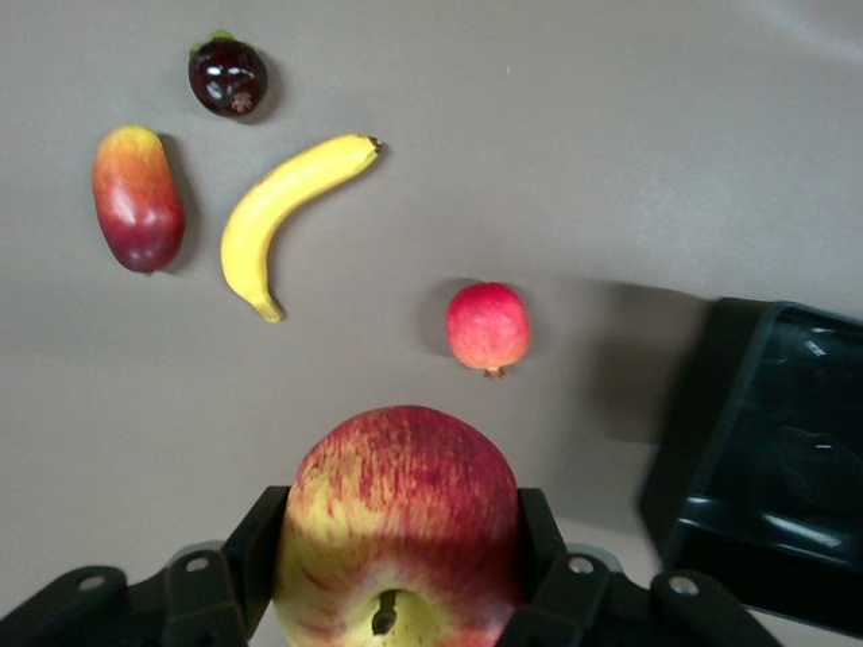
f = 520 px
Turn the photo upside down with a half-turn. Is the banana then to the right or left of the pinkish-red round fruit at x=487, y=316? right
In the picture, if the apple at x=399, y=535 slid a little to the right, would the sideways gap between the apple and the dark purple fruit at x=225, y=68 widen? yes
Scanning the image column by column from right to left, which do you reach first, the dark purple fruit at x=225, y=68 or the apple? the apple
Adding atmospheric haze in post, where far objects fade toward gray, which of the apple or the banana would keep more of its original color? the apple
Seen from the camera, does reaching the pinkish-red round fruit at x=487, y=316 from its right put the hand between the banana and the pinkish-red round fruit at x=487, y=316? no
